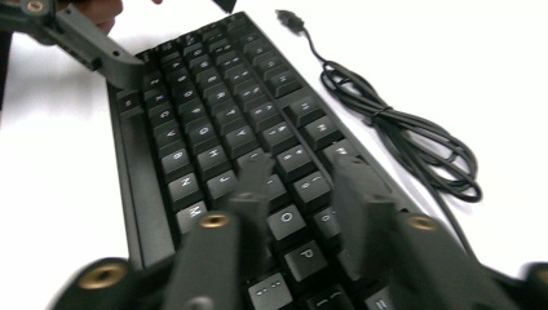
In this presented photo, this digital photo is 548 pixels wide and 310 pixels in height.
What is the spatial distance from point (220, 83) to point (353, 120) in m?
0.09

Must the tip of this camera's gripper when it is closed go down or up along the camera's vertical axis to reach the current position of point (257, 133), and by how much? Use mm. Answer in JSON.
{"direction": "up", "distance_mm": 19}

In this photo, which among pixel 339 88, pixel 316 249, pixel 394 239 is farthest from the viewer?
pixel 339 88

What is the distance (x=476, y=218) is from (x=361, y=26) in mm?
179

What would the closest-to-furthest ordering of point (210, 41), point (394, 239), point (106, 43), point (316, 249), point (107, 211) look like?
point (394, 239), point (316, 249), point (106, 43), point (107, 211), point (210, 41)

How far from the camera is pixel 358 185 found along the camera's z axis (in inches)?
3.05

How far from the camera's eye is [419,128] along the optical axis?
0.16 meters

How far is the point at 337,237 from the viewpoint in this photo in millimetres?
119

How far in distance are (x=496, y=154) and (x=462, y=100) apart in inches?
1.72

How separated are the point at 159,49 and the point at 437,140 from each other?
0.696ft

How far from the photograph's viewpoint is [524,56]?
196mm

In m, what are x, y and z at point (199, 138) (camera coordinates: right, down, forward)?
(-0.043, -0.009, 0.164)

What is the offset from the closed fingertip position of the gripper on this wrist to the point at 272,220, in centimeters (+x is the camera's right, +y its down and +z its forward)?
(-1.0, 2.3, 1.5)

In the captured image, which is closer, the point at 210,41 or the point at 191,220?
the point at 191,220

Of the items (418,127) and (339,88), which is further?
(339,88)

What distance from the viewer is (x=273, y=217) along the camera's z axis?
12.8cm

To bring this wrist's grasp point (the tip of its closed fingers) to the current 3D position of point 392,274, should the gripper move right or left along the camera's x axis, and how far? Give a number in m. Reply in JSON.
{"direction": "right", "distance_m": 0.020}

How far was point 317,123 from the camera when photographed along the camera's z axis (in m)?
0.15

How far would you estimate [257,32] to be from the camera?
221 mm

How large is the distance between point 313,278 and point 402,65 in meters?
0.17

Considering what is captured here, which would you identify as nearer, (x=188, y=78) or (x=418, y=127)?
(x=418, y=127)

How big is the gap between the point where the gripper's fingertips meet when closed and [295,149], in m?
0.04

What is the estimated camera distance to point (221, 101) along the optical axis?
0.588ft

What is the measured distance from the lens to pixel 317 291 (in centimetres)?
10.9

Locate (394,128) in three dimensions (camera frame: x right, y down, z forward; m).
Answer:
(0.071, -0.015, 0.163)

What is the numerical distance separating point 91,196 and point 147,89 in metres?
0.08

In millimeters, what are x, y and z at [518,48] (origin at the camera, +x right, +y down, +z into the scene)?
(176, -77, 201)
